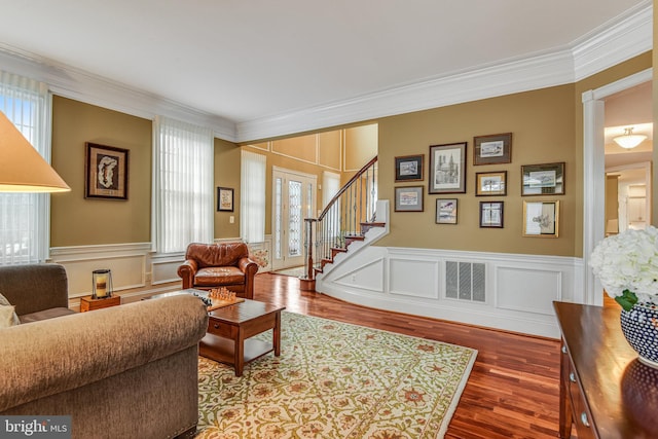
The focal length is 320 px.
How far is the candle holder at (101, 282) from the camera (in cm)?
393.4
